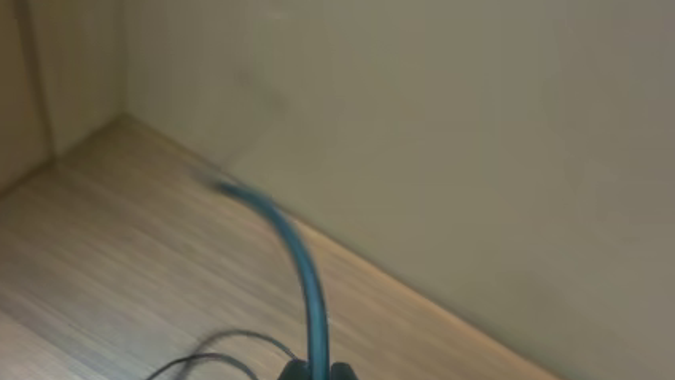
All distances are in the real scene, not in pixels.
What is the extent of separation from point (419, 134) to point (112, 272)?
34.0 centimetres

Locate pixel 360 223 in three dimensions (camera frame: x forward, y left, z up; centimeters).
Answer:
(59.6, -2.6, -3.9)

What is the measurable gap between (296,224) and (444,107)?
0.827 ft

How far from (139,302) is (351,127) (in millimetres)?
275

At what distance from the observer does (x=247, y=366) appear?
1.631 ft

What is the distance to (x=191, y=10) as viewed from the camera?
51.5cm

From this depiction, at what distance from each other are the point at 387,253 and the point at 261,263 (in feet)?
0.48

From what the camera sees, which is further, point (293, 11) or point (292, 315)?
point (292, 315)

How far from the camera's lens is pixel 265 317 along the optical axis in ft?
1.76

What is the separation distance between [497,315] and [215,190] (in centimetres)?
36.3

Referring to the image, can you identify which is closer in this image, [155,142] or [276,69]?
[276,69]

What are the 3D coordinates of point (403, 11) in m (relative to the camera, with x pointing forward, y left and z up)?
(0.418, -0.052, 0.142)

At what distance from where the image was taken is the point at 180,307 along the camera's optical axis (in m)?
0.52

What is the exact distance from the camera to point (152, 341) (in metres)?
0.49

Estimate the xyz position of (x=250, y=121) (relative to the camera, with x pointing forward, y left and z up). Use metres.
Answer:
(0.574, 0.097, 0.076)

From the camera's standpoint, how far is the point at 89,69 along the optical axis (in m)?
0.57

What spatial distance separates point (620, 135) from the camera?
400 millimetres

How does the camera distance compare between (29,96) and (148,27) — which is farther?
(148,27)

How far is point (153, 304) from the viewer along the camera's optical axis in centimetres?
51.2

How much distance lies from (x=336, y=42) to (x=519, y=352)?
401mm

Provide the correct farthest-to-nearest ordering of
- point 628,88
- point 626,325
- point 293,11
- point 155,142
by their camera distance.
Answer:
1. point 155,142
2. point 626,325
3. point 293,11
4. point 628,88

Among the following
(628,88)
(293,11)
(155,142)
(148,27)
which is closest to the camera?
(628,88)

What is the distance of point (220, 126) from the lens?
603 mm
